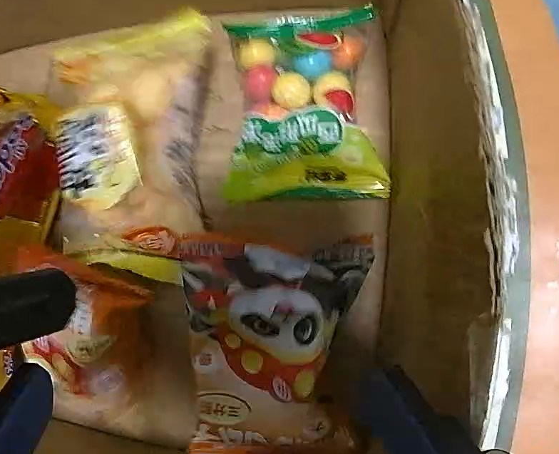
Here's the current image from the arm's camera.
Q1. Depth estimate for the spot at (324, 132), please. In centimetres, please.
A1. About 17.2 centimetres.

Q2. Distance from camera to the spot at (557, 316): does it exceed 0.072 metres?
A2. Yes

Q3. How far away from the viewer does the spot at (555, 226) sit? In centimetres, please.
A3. Somewhere near 17.3 centimetres.

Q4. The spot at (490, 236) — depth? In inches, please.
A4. Depth: 3.6 inches.

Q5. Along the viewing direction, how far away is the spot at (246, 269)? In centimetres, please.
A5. Around 16.7 centimetres.

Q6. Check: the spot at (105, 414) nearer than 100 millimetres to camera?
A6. No

